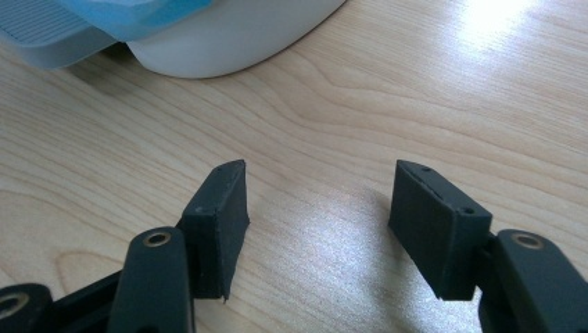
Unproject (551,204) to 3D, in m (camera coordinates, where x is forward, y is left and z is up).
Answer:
(0.112, -0.096, -0.014)

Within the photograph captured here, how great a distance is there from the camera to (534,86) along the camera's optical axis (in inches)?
5.55

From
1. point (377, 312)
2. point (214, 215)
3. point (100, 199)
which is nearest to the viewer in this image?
point (214, 215)

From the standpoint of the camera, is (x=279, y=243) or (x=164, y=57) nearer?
(x=279, y=243)

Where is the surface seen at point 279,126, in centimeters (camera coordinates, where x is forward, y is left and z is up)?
(13.0, 0.6, 1.7)

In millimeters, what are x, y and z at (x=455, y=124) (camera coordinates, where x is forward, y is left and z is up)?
(130, -70, 18)

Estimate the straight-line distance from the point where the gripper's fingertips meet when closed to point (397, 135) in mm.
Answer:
43

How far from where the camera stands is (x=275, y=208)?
11.1 cm

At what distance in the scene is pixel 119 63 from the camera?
0.15 meters

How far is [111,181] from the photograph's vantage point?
11.7cm

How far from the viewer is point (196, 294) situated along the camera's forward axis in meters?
0.07

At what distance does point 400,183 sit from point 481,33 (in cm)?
12.6

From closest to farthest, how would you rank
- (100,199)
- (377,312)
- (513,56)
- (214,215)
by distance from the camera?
(214,215) → (377,312) → (100,199) → (513,56)

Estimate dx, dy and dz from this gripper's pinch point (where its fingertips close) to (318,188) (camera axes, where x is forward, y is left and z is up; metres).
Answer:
(0.003, -0.001, -0.002)

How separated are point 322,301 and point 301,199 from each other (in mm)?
36

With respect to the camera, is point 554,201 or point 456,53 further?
point 456,53

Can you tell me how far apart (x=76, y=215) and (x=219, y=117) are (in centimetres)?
6.6

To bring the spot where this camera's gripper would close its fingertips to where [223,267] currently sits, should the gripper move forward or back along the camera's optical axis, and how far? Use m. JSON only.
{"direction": "back", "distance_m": 0.042}

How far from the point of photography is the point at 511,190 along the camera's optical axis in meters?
0.12

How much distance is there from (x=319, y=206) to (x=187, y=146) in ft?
0.20

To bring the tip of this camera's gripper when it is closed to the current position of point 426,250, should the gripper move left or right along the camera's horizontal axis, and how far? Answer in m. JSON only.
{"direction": "right", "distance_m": 0.025}

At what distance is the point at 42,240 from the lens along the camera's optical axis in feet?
0.34

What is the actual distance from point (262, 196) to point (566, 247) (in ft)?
0.35

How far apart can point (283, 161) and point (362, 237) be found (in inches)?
1.66

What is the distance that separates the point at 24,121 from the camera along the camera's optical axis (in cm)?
13.2

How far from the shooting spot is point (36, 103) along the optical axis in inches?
5.42

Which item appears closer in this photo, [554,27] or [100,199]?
[100,199]
